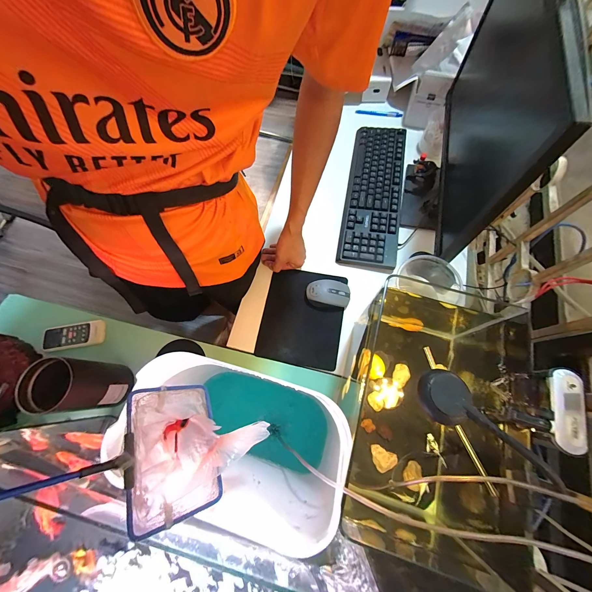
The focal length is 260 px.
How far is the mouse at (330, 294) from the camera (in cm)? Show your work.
Edges: (305, 289), (350, 297)
Real size across the view ≈ 10.1 cm
Size in pixels = √((350 − 305)² + (297 − 289)²) = 46 px
Distance = focal length × real size ÷ size in pixels = 260 × 10.1 ÷ 46 = 57.1 cm
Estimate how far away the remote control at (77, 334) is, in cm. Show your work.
Edges: (42, 341), (105, 330)
Real size across the view ≈ 14.4 cm
Size in pixels = √((105 − 42)² + (341 − 330)²) = 64 px
Distance = focal length × real size ÷ size in pixels = 260 × 14.4 ÷ 64 = 58.5 cm
